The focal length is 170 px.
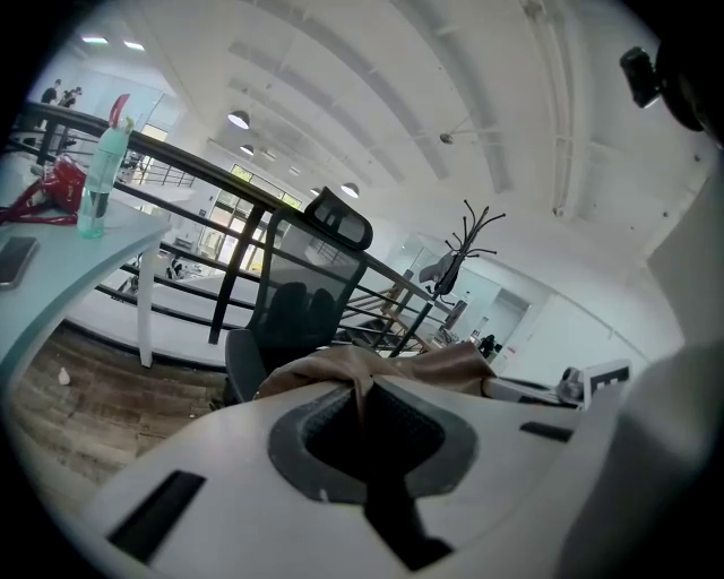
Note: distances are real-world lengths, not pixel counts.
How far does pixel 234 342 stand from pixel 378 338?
1427 mm

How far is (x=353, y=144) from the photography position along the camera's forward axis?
3.33 metres

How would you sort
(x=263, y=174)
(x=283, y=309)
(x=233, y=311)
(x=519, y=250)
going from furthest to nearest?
1. (x=263, y=174)
2. (x=519, y=250)
3. (x=233, y=311)
4. (x=283, y=309)

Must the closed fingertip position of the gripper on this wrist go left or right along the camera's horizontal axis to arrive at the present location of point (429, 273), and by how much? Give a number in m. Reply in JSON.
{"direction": "right", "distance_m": 0.381}

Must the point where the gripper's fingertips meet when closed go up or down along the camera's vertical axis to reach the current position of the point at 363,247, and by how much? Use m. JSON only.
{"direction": "up", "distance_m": 0.264}

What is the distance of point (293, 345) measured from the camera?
712mm

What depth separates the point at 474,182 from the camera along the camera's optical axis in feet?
9.09

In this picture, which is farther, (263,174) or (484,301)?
(263,174)

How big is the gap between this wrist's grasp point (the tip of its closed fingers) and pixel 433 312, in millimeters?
2632

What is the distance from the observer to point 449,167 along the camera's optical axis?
2860 millimetres

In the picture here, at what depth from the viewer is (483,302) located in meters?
3.63

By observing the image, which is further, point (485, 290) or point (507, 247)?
point (485, 290)

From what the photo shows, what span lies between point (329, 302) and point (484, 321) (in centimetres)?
466.9

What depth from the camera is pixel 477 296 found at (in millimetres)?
3736

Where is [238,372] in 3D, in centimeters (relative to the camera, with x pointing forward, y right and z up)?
(27.9, -25.8, -16.5)

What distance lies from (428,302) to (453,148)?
3.13 meters

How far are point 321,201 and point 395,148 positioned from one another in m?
3.84

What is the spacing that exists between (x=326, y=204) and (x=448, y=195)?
12.512 ft

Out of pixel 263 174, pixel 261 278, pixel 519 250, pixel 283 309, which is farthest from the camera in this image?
pixel 263 174

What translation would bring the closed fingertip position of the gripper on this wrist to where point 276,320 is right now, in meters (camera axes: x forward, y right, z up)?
(0.495, -0.348, -0.059)

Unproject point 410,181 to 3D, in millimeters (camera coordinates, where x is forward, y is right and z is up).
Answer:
(3978, 1178, 2910)

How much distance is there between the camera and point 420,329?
1236 millimetres

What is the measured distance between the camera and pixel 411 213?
3.87 meters

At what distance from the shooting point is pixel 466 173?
8.834 ft

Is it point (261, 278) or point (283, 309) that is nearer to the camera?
point (261, 278)

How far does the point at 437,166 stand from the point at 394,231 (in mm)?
1794

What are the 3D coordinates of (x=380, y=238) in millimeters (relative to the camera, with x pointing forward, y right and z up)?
(4301, 394, 1387)
